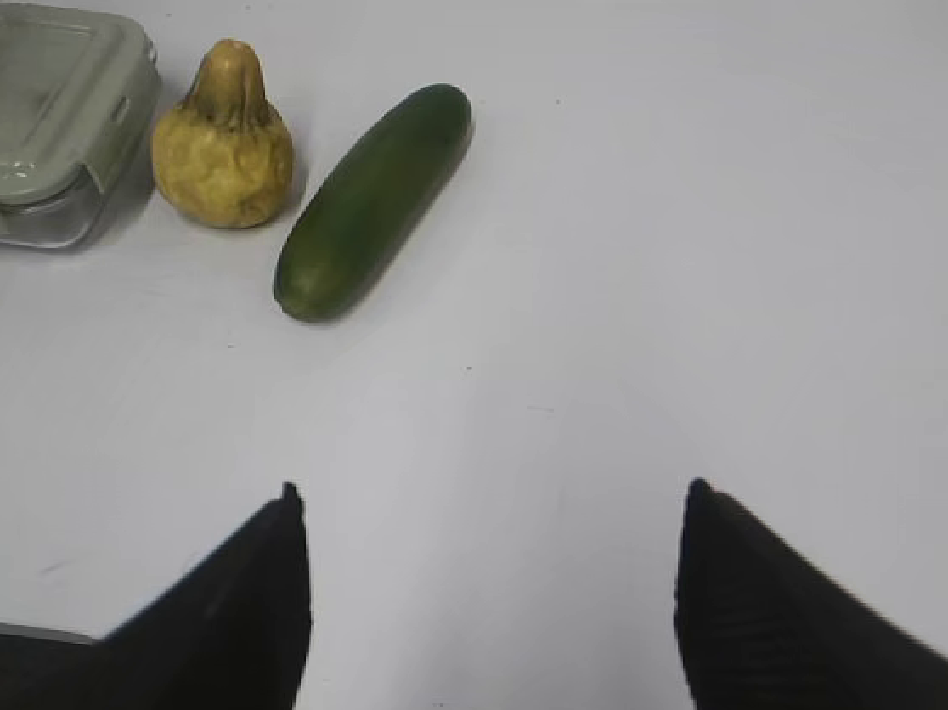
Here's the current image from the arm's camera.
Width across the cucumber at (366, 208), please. Roughly 4.7 cm.
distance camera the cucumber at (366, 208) 41.0 cm.
